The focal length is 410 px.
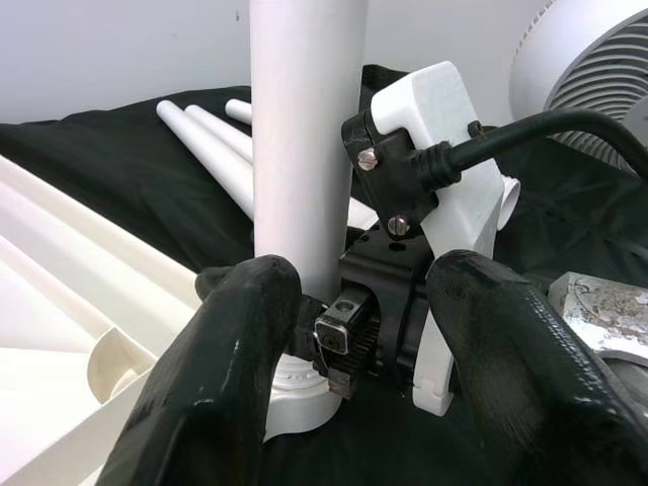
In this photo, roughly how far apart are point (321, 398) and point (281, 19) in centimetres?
15.4

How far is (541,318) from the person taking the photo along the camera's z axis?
0.064 meters

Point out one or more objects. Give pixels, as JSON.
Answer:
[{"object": "grey fan grille", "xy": [596, 61]}]

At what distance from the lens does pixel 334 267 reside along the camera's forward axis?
16.8 centimetres

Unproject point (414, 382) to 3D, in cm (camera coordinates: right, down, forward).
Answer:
(2.9, 4.8, 14.2)

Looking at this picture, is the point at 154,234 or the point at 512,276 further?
the point at 154,234

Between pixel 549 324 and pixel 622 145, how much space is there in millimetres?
81

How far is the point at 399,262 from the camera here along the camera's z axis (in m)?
0.140

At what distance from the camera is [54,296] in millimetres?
227

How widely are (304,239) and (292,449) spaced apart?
10.2cm

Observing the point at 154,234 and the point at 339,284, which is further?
the point at 154,234

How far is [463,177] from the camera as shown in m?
0.121

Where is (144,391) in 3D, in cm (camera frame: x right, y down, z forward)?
(-2.8, 2.3, 6.2)

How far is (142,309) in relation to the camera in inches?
9.17

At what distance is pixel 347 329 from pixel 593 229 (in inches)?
12.60

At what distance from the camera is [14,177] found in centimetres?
35.1

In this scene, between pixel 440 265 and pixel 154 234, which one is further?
pixel 154 234

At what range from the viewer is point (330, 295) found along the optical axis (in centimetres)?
17.0
